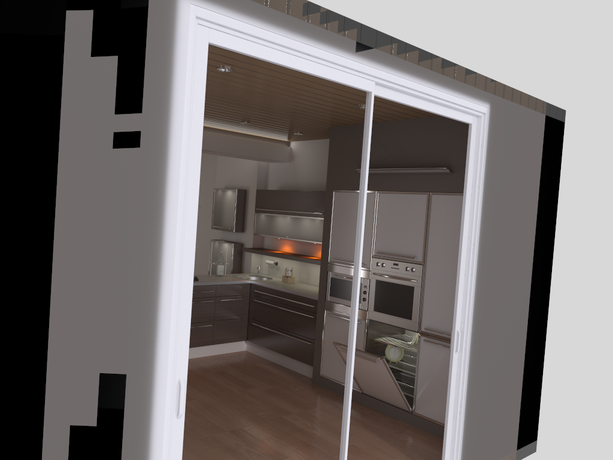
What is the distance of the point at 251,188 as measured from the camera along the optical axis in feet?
24.1

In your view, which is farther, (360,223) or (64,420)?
(360,223)

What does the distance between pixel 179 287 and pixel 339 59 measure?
4.54 ft

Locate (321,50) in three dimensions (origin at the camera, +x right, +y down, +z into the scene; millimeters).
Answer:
(72, -876, 2595)

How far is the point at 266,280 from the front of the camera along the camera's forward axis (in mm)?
6666

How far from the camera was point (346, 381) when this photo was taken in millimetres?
2986

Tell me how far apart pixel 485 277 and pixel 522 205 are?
0.70 m

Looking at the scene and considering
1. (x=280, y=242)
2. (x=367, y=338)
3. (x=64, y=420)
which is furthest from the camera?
(x=280, y=242)

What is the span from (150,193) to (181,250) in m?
0.28

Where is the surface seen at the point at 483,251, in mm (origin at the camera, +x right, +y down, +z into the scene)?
(1247, 149, 3730)

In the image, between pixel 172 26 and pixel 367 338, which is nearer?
pixel 172 26

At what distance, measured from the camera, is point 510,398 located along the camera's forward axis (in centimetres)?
416

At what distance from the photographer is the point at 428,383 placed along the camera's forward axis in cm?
455

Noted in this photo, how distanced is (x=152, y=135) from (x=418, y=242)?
3097mm

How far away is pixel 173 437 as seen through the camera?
224 cm

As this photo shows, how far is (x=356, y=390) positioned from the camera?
5157mm

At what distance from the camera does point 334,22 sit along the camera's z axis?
2636 millimetres

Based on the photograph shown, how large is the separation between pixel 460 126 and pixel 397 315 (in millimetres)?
1741

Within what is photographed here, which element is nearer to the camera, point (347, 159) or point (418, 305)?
point (418, 305)

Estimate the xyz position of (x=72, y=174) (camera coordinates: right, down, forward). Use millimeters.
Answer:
(-823, -194, 1864)

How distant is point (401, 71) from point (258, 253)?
4.26 m

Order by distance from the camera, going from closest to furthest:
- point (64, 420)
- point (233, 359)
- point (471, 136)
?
point (64, 420) < point (471, 136) < point (233, 359)

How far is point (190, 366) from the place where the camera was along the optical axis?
5.88 meters
